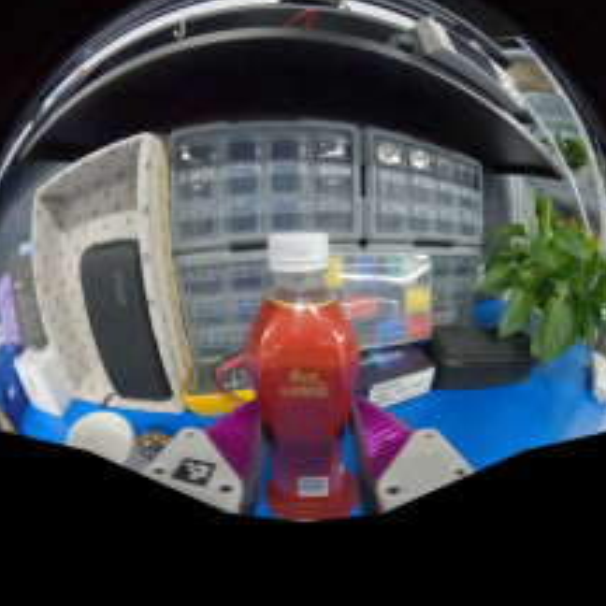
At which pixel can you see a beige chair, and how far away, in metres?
[119,281], 0.216 metres

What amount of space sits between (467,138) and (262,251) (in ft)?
1.762

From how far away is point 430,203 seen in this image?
0.355m

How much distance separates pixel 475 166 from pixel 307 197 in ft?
1.222

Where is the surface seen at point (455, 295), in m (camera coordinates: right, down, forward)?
(0.308, -0.013, 0.425)

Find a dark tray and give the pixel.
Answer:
[497,357]

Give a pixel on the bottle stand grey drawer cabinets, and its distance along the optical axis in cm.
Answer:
(301, 197), 31.8 cm

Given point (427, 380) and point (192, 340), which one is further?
point (192, 340)

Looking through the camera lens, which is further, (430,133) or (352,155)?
(430,133)

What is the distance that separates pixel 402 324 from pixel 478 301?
0.494 meters

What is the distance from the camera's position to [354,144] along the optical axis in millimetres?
302

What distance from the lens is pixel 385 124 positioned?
0.398 metres

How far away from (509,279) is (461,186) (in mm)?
196

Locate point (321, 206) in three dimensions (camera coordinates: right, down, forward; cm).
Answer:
(2.5, -13.6, 32.6)

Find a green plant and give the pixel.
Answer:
(554, 276)

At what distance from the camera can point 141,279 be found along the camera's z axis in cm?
22.7

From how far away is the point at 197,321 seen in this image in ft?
1.125

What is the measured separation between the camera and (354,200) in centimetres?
33.0

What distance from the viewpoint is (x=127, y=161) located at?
206mm

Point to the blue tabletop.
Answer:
(526,413)

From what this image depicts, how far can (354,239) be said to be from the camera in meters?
0.347

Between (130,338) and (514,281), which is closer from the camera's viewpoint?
(130,338)

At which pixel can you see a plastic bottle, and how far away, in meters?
(304, 380), 0.102 meters
